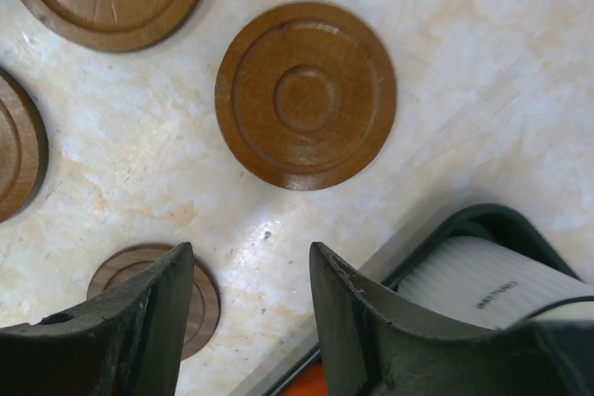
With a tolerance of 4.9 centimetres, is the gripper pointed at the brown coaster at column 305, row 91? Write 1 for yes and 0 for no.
1
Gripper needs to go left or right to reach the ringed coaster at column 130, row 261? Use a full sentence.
With respect to the fingers, the ringed coaster at column 130, row 261 is located on the left.
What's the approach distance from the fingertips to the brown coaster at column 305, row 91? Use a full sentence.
For the fingertips to be even with the brown coaster at column 305, row 91, the arm must advance 4.3 inches.
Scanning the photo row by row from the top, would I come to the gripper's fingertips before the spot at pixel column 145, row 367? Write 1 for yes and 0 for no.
1.
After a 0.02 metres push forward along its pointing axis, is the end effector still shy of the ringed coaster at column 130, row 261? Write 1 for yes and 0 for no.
1
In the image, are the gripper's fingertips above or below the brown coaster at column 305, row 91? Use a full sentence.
The gripper's fingertips appear below the brown coaster at column 305, row 91 in the image.
